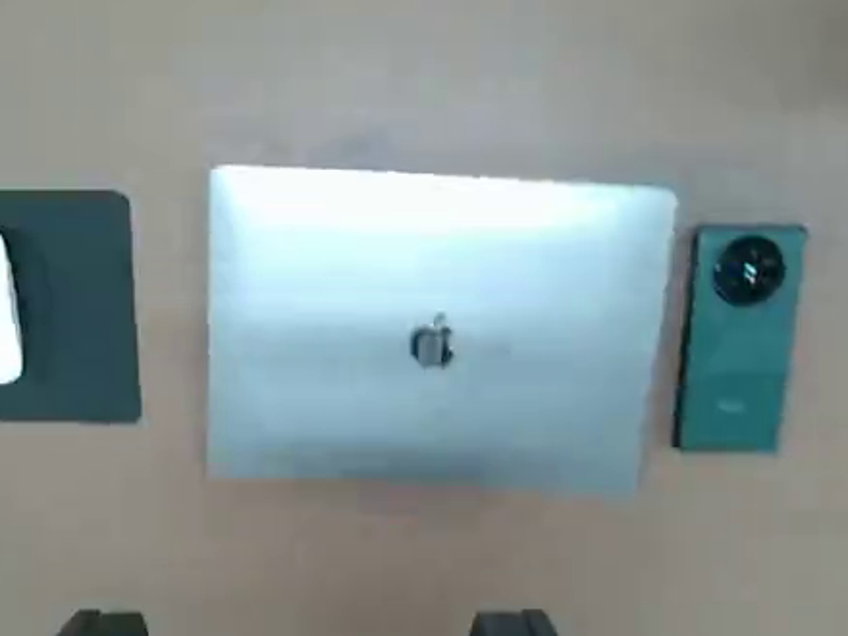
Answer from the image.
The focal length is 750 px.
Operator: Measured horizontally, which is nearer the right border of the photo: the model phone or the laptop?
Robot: the model phone
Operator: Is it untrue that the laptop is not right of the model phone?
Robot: no
